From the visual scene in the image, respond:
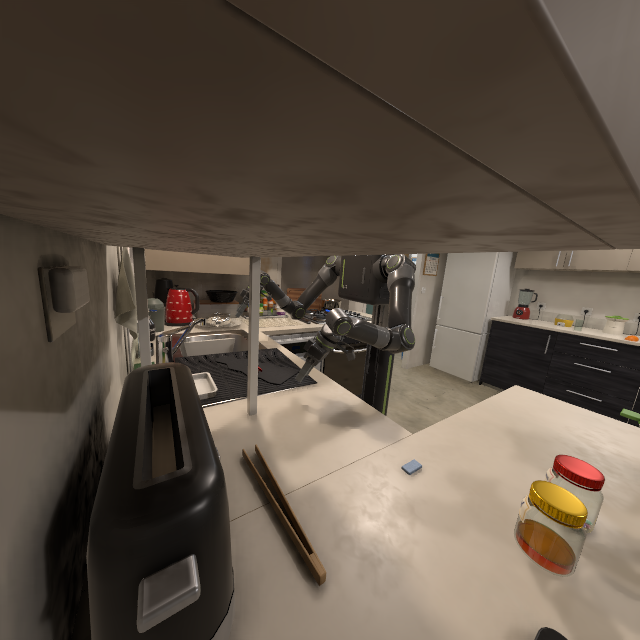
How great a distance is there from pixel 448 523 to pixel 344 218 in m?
0.54

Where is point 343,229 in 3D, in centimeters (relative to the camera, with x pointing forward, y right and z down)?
(14.4, 1.4, -5.3)

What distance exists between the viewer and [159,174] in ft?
0.24

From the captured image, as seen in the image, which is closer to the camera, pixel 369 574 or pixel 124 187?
pixel 124 187

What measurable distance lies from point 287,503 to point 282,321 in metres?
1.55

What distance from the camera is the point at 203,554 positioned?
227mm

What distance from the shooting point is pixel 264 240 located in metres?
0.23

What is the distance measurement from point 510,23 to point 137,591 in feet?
1.14

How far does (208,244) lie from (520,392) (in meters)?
1.19

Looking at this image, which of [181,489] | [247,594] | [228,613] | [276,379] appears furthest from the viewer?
[276,379]

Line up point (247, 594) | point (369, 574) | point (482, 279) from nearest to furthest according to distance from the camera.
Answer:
1. point (247, 594)
2. point (369, 574)
3. point (482, 279)

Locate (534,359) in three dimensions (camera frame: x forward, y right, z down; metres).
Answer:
(2.746, 2.384, 0.439)

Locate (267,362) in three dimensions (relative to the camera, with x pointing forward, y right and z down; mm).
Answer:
(1052, -224, 181)

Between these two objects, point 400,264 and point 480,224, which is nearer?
point 480,224

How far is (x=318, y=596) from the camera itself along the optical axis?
1.032 ft

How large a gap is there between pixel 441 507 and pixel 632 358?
120.63 inches

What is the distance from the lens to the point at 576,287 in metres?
2.84

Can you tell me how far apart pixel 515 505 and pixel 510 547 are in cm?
10.1

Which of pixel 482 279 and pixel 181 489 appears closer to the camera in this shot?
pixel 181 489

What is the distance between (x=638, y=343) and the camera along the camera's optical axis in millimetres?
2130

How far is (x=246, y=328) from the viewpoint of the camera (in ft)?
5.39

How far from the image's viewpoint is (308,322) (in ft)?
6.23

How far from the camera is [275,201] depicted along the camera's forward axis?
0.310ft
